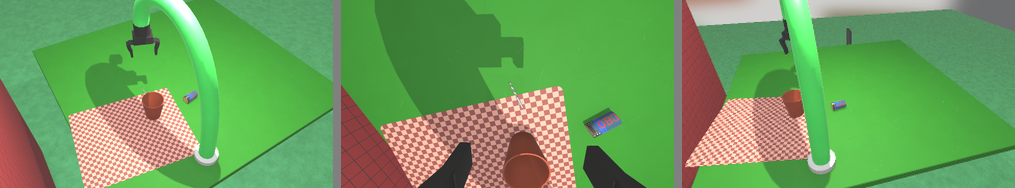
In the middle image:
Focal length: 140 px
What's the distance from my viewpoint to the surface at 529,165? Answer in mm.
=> Looks like 319 mm.
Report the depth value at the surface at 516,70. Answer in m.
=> It's about 0.30 m away.
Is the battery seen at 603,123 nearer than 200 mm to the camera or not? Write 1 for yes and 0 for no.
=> 0
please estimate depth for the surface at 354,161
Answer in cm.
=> It's roughly 44 cm from the lens.
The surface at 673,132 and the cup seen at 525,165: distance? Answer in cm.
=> It comes to 35 cm.
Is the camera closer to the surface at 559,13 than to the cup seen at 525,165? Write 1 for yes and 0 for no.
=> 1
